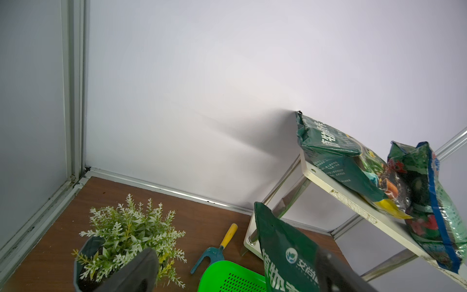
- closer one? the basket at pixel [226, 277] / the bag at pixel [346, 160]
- The basket at pixel [226, 277] and the bag at pixel [346, 160] differ in depth, and the closer of them is the bag.
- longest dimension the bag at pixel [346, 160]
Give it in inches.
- A ruler laid along the bag at pixel [346, 160] would read about 11.0 in.
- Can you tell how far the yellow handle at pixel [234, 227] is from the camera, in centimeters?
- The z-distance from the camera to the yellow handle at pixel [234, 227] is 56.1 cm.
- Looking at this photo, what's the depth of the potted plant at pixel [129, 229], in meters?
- In this image, the depth of the potted plant at pixel [129, 229] is roughly 0.246 m.
